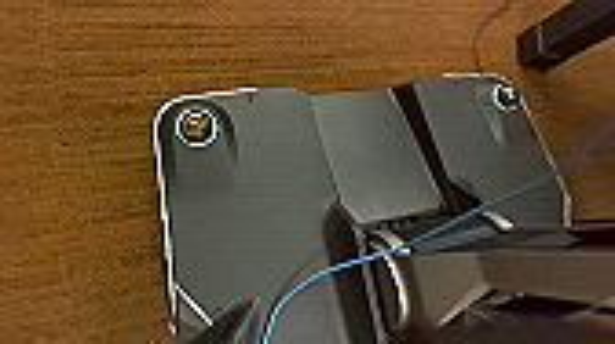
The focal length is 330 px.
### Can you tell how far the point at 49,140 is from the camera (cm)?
Around 56.6 cm

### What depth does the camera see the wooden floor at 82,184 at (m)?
Around 0.516 m

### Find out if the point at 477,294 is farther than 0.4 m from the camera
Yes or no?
No

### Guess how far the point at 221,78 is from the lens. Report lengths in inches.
Around 25.7 in

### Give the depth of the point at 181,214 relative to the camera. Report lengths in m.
Around 0.414 m

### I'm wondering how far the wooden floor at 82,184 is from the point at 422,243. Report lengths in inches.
Around 19.8 in

